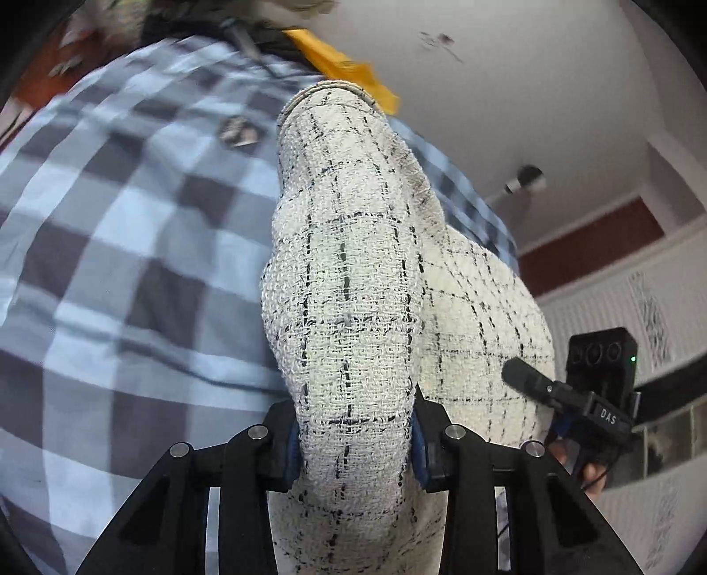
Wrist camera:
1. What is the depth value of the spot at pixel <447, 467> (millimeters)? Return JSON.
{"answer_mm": 67}
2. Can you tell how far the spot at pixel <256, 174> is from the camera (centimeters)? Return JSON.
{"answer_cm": 31.6}
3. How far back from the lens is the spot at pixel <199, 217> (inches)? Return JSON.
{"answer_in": 9.7}
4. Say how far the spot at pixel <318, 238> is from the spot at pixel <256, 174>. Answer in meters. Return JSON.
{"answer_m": 0.296}
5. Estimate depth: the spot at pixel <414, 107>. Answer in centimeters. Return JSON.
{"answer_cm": 143.1}
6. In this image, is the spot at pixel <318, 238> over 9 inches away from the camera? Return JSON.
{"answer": false}
